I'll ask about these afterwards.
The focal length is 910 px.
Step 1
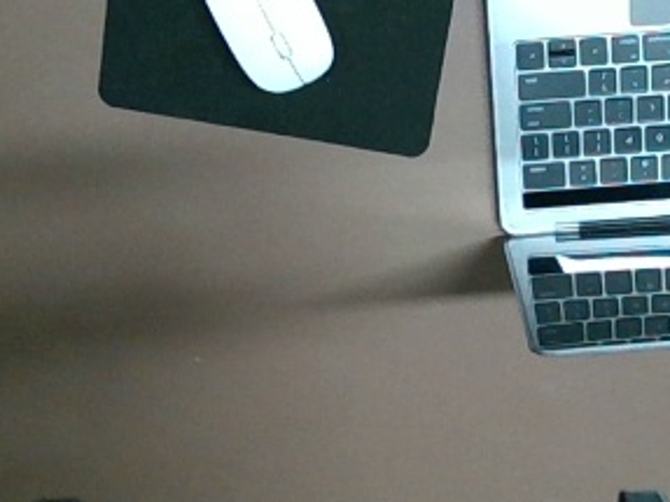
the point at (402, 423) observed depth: 0.607 m
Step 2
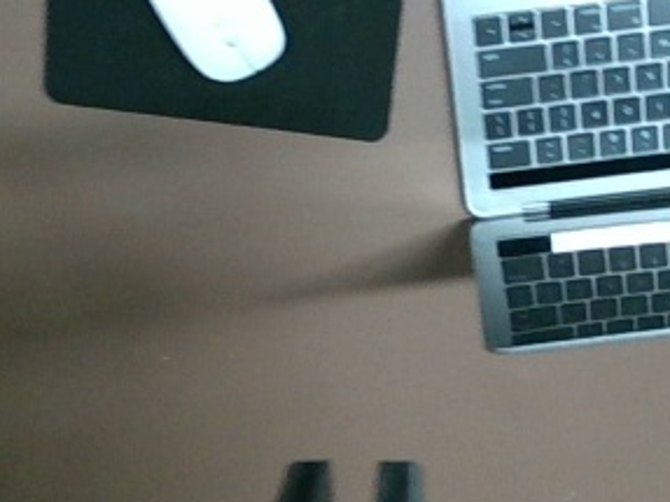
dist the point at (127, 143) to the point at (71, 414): 0.187 m
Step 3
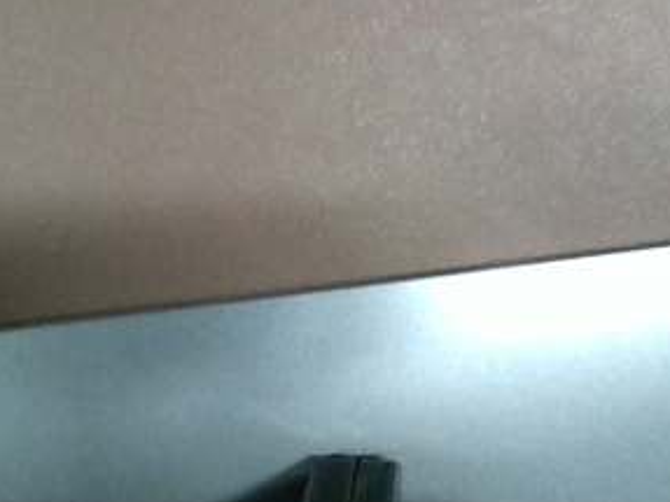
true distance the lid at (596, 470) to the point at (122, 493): 0.089 m
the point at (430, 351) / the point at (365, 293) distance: 0.017 m
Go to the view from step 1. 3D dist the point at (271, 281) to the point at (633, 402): 0.248 m
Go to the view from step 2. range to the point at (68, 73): 0.542 m
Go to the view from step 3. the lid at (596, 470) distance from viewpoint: 0.175 m
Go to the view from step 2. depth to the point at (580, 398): 0.577 m
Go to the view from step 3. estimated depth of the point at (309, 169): 0.171 m
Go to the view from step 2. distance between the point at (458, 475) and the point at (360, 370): 0.098 m
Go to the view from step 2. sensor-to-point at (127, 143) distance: 0.552 m
